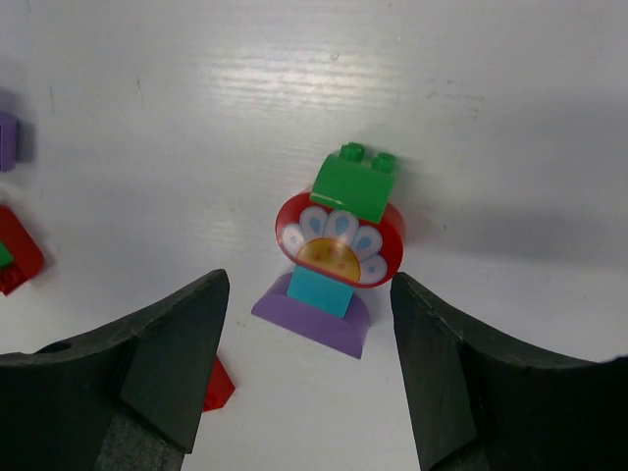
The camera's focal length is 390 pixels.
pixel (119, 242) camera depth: 251 millimeters
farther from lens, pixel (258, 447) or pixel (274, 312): pixel (258, 447)
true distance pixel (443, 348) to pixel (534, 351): 18 millimeters
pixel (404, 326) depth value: 124 millimeters
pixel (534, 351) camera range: 76 millimeters
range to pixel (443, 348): 85 millimeters
